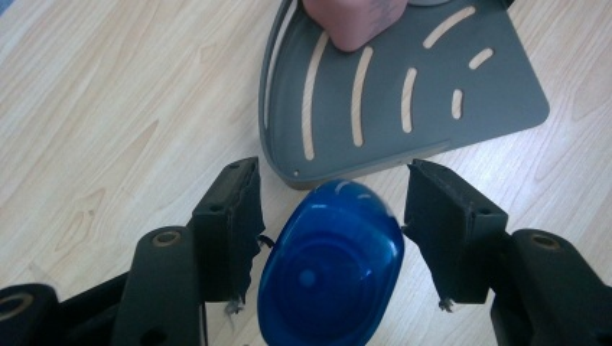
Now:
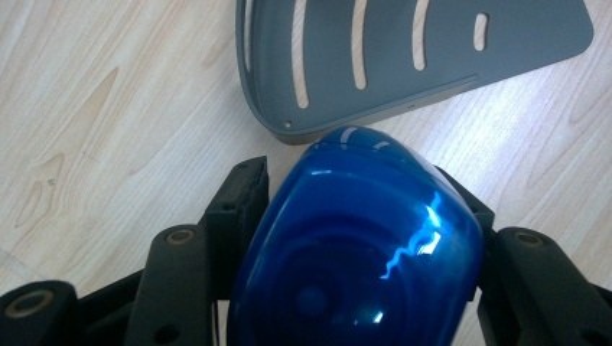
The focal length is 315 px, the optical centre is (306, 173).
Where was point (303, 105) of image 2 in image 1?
[310, 158]
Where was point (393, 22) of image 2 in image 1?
[386, 93]
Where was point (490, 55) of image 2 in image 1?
[465, 123]
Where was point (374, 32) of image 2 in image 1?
[370, 101]
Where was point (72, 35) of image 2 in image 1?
[125, 93]
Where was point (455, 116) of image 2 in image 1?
hidden
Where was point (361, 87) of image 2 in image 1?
[358, 145]
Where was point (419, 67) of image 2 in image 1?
[406, 130]
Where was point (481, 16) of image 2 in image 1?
[457, 92]
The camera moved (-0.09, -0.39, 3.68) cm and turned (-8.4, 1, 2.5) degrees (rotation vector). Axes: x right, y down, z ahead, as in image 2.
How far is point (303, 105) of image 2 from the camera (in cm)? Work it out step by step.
Same point in image 1: (310, 158)
Lens distortion: small
Corrected for the turn = (310, 158) rotated by (8.4, -1, -2.5) degrees = (303, 111)
Shift in y = 111 − 105 = 6 px, too small to triangulate
Depth by eye ≈ 21.3 cm
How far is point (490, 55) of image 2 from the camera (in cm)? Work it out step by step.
Same point in image 1: (465, 123)
Lens distortion: small
Corrected for the turn = (465, 123) rotated by (8.4, -1, -2.5) degrees = (460, 68)
Shift in x = 460 − 490 = -30 px
Pixels from centre = 460 − 306 = 154 px
Depth = (focal length × move right − pixels from centre × move ahead) / shift = (315 × (-0.09) − 154 × 3.68) / (-30) = (-28.35 − 566.72) / (-30) = -595.07 / (-30) = 19.8 cm
